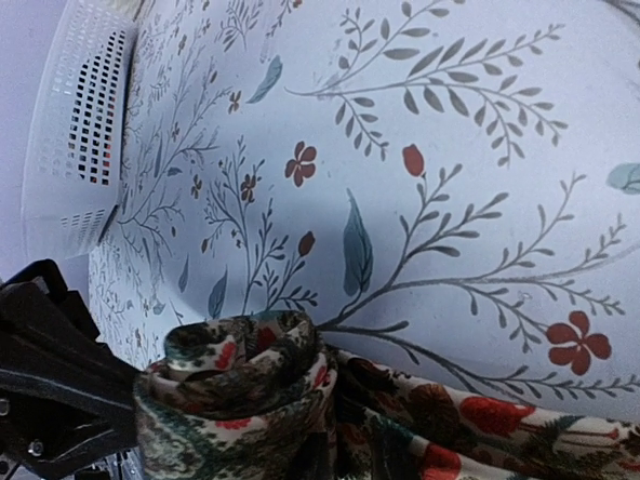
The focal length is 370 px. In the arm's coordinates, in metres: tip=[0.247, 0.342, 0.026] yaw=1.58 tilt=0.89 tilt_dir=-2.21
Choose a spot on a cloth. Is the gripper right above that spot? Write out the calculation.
Cloth: at (241, 386)
Going straight down, the gripper lands at: (350, 445)
Gap right in the picture ≈ -0.002 m
Gap up in the picture ≈ 0.025 m
Picture right, in the arm's axes = (cos(yaw), sin(yaw)) = (cos(1.58), sin(1.58)) = (-0.009, 1.000)
Picture up, in the arm's axes = (-sin(yaw), cos(yaw)) = (-1.000, -0.009)
Move = gap right × picture right + gap up × picture up = -0.002 × (-0.009, 1.000) + 0.025 × (-1.000, -0.009) = (-0.025, -0.002) m
Goal = tip + move = (0.247, 0.342) + (-0.025, -0.002) = (0.222, 0.340) m
Length of the move = √((-0.025)² + (-0.002)²) = 0.025 m
Lined up (within 0.02 m)? 0.025 ≥ 0.02, so no
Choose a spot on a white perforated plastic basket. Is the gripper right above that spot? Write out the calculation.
White perforated plastic basket: at (70, 191)
Going straight down, the gripper lands at: (350, 445)
Gap right in the picture ≈ -0.309 m
Gap up in the picture ≈ 0.129 m
Picture right, in the arm's axes = (cos(yaw), sin(yaw)) = (cos(1.58), sin(1.58)) = (-0.009, 1.000)
Picture up, in the arm's axes = (-sin(yaw), cos(yaw)) = (-1.000, -0.009)
Move = gap right × picture right + gap up × picture up = -0.309 × (-0.009, 1.000) + 0.129 × (-1.000, -0.009) = (-0.126, -0.310) m
Goal = tip + move = (0.247, 0.342) + (-0.126, -0.310) = (0.121, 0.032) m
Length of the move = √((-0.126)² + (-0.310)²) = 0.335 m
Lined up (within 0.02 m)? 0.335 ≥ 0.02, so no
